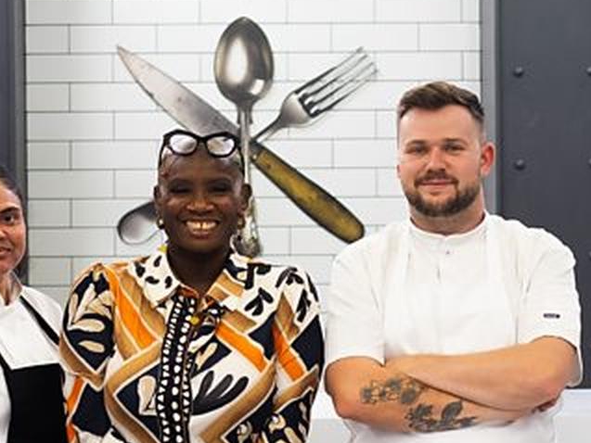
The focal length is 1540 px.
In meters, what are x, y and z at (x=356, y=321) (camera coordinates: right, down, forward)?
(0.12, 0.20, 3.02)

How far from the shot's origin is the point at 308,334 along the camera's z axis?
289cm

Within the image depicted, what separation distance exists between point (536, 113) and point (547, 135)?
0.28ft

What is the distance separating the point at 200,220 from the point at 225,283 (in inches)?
5.2

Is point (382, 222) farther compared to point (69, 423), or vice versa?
point (382, 222)

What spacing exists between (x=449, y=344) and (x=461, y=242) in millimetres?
213

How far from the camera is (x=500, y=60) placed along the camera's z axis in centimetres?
536

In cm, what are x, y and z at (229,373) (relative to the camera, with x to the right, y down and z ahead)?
(-12, 28, 279)

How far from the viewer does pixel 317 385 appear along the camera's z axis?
2.96 m

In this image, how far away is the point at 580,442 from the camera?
13.6 feet

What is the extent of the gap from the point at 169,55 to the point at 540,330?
10.2 feet

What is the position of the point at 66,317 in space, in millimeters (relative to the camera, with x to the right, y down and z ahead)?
(-432, 181, 2903)

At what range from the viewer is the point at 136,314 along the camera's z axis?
284cm

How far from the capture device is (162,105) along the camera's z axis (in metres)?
5.84

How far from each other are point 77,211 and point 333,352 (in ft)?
9.68

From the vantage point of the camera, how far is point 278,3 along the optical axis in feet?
19.2

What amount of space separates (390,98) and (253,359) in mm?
3156

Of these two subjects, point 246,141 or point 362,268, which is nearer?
point 362,268

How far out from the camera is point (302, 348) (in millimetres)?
2869

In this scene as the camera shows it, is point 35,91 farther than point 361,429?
Yes

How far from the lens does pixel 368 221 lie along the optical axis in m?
5.83
